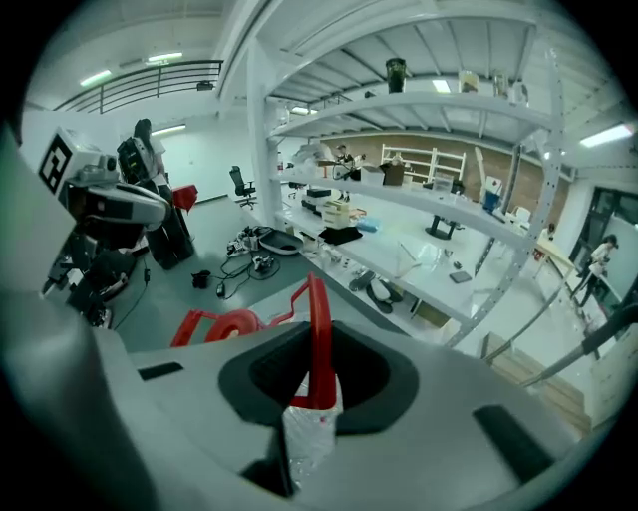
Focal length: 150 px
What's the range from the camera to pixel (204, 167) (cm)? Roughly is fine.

353

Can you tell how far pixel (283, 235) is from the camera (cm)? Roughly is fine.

160

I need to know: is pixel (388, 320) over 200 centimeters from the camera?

no

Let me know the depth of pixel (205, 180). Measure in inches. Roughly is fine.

146

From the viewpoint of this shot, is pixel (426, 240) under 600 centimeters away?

yes

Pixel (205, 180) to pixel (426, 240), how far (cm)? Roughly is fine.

591

